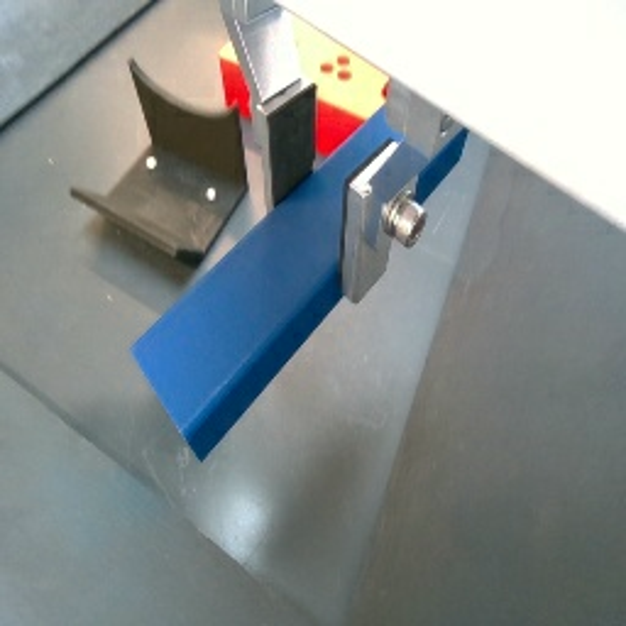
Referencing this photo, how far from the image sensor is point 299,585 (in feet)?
0.786

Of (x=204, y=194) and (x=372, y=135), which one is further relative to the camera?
(x=204, y=194)

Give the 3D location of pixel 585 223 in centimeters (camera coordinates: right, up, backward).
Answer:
(18.7, 4.5, -25.2)

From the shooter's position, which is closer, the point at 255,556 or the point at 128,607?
the point at 128,607

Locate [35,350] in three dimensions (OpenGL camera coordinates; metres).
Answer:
(-0.223, -0.024, -0.312)

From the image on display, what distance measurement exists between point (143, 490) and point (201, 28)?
0.471 m

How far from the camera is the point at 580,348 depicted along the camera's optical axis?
0.677ft

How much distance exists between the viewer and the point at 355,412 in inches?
11.34

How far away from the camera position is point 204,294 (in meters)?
0.129

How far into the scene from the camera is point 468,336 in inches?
10.88

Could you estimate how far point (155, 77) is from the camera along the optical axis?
475 mm

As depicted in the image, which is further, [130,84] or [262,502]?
[130,84]

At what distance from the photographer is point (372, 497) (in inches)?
10.31

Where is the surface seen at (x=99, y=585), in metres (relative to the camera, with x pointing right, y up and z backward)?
(-0.107, -0.106, -0.195)

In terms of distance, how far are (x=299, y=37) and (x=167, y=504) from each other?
1.218 ft

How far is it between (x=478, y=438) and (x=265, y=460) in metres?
0.142

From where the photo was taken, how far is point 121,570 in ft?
0.672

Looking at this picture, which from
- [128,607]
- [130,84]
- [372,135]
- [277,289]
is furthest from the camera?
[130,84]

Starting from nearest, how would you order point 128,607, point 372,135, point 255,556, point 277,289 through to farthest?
point 277,289 → point 372,135 → point 128,607 → point 255,556

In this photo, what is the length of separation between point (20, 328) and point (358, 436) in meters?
0.290

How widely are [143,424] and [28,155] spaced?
0.967 ft

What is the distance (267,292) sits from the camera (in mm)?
129

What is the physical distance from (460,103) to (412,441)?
0.740ft
